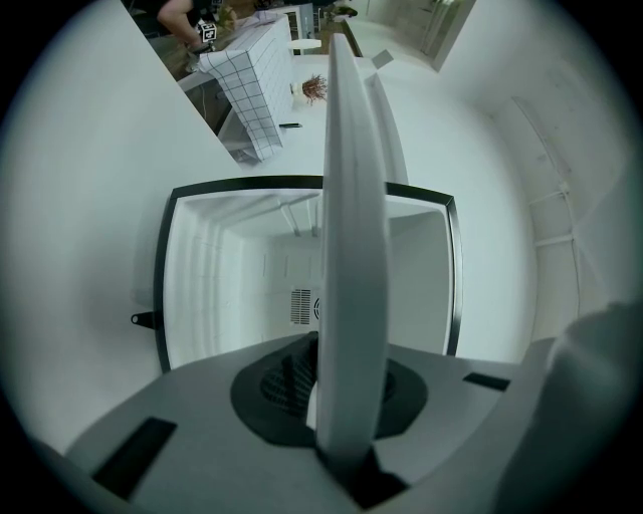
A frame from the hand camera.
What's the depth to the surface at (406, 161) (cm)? Roughly 76.6 centimetres.
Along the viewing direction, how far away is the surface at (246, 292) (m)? Roughly 0.374 metres.
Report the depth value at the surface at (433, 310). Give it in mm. Roughly 195 millimetres.
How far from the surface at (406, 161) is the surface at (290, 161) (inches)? Roughly 28.3 inches.
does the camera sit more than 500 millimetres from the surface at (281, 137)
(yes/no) Yes.
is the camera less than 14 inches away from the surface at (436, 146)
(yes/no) No.
